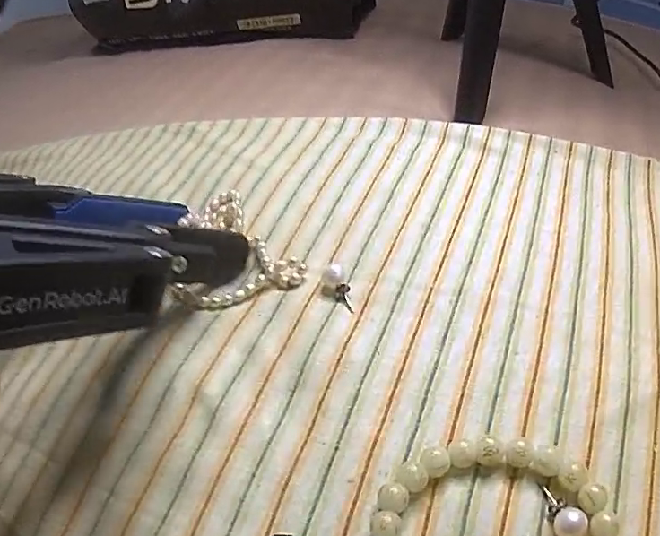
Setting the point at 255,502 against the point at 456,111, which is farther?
the point at 456,111

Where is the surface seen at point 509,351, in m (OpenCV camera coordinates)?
(0.052, 0.023, 0.154)

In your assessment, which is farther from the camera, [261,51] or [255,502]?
[261,51]

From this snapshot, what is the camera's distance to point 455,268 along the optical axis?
0.595 ft

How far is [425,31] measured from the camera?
1.220 ft

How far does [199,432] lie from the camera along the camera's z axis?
147 millimetres

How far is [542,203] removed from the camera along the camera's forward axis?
0.205m

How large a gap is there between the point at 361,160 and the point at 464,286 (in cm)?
8.4

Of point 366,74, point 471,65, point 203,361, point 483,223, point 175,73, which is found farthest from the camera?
point 175,73

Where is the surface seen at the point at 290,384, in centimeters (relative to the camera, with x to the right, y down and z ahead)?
(-1.1, 3.3, 15.5)

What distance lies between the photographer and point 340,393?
15.1 centimetres

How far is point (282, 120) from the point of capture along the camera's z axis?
0.878 ft

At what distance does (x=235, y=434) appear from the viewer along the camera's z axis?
145 millimetres

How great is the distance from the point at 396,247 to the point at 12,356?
5.75 inches

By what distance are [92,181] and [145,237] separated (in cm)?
13.5

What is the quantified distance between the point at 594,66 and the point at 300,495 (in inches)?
12.10

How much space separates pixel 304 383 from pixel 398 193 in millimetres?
93

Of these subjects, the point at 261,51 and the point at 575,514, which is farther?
the point at 261,51

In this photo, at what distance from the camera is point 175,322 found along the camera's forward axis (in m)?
0.179

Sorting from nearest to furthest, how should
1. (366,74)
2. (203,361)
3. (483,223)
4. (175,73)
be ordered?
(203,361)
(483,223)
(366,74)
(175,73)

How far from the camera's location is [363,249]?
19.4 centimetres

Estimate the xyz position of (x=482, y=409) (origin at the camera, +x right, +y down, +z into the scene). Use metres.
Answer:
(0.041, 0.037, 0.141)

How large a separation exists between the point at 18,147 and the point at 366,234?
0.843 ft
